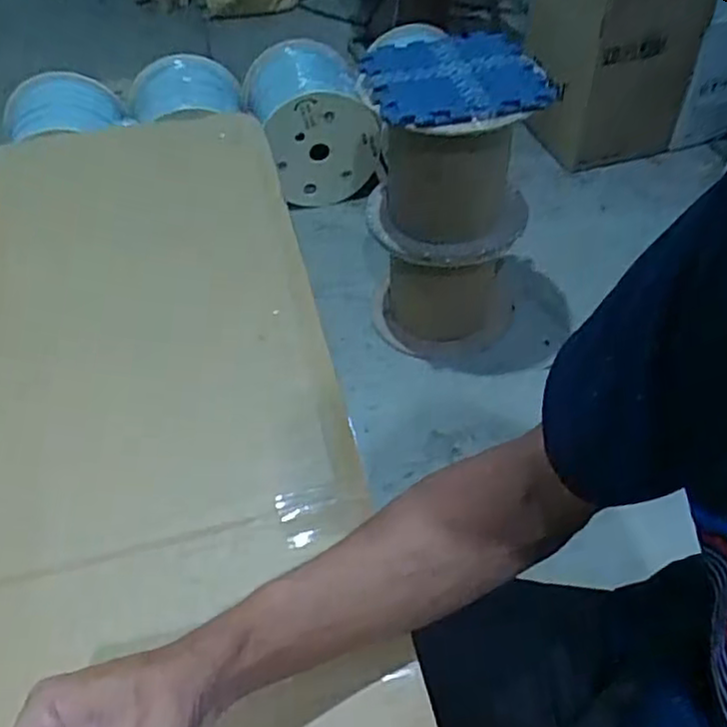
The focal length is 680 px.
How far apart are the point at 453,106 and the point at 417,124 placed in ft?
0.287

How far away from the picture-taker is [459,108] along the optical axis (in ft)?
3.920

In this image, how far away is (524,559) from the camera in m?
0.455

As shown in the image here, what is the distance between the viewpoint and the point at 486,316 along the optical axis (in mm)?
1703

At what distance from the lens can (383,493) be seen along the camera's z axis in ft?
4.640

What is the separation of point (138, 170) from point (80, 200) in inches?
4.30

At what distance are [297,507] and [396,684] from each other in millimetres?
151

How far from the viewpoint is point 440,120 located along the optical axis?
117.9cm

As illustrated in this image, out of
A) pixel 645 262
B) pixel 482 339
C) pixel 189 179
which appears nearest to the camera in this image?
pixel 645 262

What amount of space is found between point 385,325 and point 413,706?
1294 mm

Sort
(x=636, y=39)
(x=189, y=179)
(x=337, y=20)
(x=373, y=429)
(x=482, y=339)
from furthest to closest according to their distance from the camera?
(x=337, y=20) → (x=636, y=39) → (x=482, y=339) → (x=373, y=429) → (x=189, y=179)

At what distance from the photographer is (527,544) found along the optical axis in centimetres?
44.9

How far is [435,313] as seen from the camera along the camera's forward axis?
1720mm

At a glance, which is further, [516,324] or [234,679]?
[516,324]

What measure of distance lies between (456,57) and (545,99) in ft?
0.603

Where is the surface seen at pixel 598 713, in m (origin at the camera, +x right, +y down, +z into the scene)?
(0.158, 0.235, 0.457)

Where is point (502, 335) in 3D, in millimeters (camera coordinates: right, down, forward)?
(341, -70, 1664)

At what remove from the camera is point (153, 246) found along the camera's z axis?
1158 millimetres

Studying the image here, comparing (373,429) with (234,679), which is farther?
(373,429)

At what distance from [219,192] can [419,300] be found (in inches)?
27.32

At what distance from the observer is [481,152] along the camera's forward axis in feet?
4.435

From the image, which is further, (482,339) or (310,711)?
(482,339)

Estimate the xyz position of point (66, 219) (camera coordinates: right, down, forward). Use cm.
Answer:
(-46.4, -22.5, 106.2)
